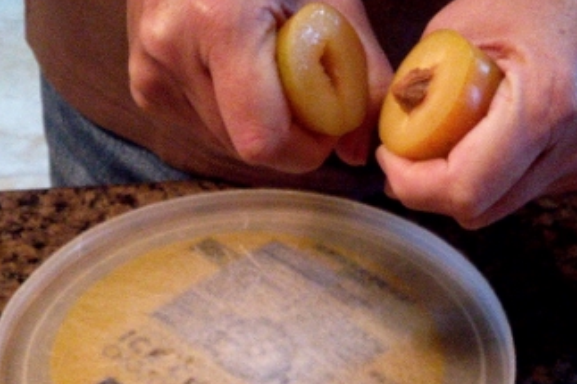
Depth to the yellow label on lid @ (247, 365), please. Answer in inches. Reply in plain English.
It's about 28.6 in away.

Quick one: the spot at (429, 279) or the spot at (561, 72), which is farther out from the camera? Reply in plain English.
The spot at (429, 279) is deeper.

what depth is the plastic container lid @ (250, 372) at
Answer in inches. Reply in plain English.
Roughly 28.5 in.

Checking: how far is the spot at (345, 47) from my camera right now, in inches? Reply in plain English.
I'd say 26.4 in.

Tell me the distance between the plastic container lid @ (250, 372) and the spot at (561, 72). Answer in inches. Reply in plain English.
I'd say 7.2 in.

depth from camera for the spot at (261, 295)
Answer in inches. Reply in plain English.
About 29.8 in from the camera.

